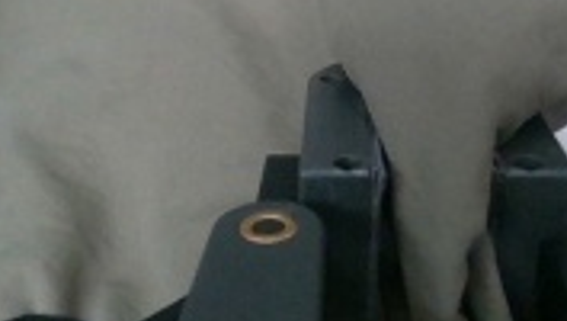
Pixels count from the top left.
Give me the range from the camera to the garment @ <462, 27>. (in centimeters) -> 8.2
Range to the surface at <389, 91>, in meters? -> 0.084
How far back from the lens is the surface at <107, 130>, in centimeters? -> 14.1
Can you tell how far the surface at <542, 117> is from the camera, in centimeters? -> 8.2
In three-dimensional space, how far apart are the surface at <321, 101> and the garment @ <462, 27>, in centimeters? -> 2.0
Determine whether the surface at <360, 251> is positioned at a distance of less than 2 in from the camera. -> no
